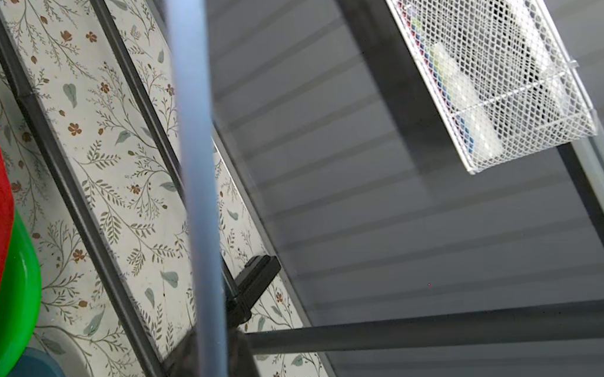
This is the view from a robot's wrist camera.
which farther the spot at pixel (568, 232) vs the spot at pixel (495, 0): The spot at pixel (568, 232).
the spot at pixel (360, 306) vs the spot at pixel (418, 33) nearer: The spot at pixel (418, 33).
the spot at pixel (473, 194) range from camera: 23.2 inches.
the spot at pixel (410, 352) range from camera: 28.6 inches.
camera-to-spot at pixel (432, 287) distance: 26.2 inches.
